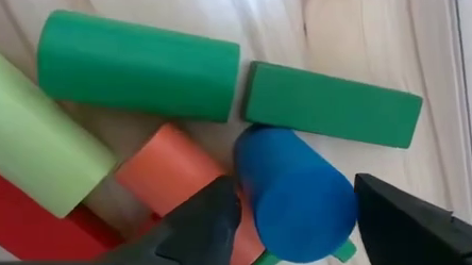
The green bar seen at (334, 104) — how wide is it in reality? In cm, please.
2.4 cm
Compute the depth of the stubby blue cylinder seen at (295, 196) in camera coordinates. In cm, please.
9.3 cm
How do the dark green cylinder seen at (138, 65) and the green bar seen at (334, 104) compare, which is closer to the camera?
the dark green cylinder
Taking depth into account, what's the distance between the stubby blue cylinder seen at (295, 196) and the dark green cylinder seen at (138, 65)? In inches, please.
2.5 in
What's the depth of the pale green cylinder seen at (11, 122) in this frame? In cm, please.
10.8 cm
